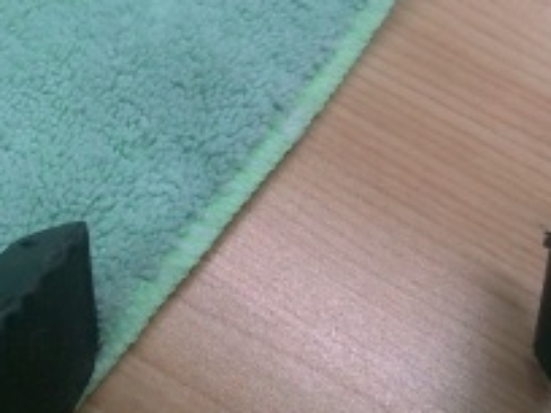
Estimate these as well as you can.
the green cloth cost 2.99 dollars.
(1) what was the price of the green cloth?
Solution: 2.99 dollars
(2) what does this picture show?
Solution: a close-up of a fuzzy green cloth lying on a wood-grain surface between two dark gripper fingers.
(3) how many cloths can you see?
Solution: there's just one cloth in view.
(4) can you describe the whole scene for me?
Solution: a fluffy green cloth with a lighter green stitched edge covers the upper left of a light brown wood-grain surface. dark gripper fingers poke in at the lower left and the right edge. the rest of the surface is bare, with a soft shine near the bottom.
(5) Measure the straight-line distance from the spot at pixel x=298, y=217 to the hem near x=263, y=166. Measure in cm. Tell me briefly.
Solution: About 1.3 cm apart.
